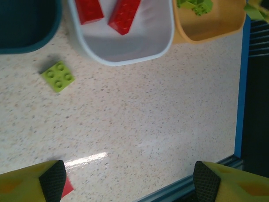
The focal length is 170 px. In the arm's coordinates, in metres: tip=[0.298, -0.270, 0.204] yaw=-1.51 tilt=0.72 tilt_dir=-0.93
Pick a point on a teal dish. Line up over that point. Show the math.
Teal dish: pixel (16, 22)
Where the gripper would land: (52, 119)
Error right in the image ≈ -0.037 m
Error up in the image ≈ 0.126 m
Image right, in the arm's axes = (cos(yaw), sin(yaw)) = (cos(-1.51), sin(-1.51)) = (0.061, -0.998)
Image up, in the arm's axes = (-sin(yaw), cos(yaw)) = (0.998, 0.061)
Move = error right * image right + error up * image up = -0.037 * (0.061, -0.998) + 0.126 * (0.998, 0.061) = (0.123, 0.045) m
New position = tip + move = (0.298, -0.270) + (0.123, 0.045) = (0.421, -0.225) m
Distance to move = sqrt(0.123^2 + 0.045^2) = 0.131 m
Lined up to begin with (within 0.02 m)? 0.131 >= 0.02, so no
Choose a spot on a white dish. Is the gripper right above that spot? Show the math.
White dish: pixel (131, 46)
Where the gripper would land: (52, 119)
Error right in the image ≈ 0.136 m
Error up in the image ≈ 0.118 m
Image right, in the arm's axes = (cos(yaw), sin(yaw)) = (cos(-1.51), sin(-1.51)) = (0.061, -0.998)
Image up, in the arm's axes = (-sin(yaw), cos(yaw)) = (0.998, 0.061)
Move = error right * image right + error up * image up = 0.136 * (0.061, -0.998) + 0.118 * (0.998, 0.061) = (0.126, -0.129) m
New position = tip + move = (0.298, -0.270) + (0.126, -0.129) = (0.424, -0.399) m
Distance to move = sqrt(0.126^2 + (-0.129)^2) = 0.180 m
Lined up (within 0.02 m)? 0.180 >= 0.02, so no
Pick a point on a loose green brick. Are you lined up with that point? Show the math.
Loose green brick: pixel (57, 76)
Where the gripper would land: (52, 119)
Error right in the image ≈ 0.006 m
Error up in the image ≈ 0.060 m
Image right, in the arm's axes = (cos(yaw), sin(yaw)) = (cos(-1.51), sin(-1.51)) = (0.061, -0.998)
Image up, in the arm's axes = (-sin(yaw), cos(yaw)) = (0.998, 0.061)
Move = error right * image right + error up * image up = 0.006 * (0.061, -0.998) + 0.060 * (0.998, 0.061) = (0.060, -0.002) m
New position = tip + move = (0.298, -0.270) + (0.060, -0.002) = (0.358, -0.272) m
Distance to move = sqrt(0.060^2 + (-0.002)^2) = 0.060 m
Lined up (within 0.02 m)? 0.060 >= 0.02, so no
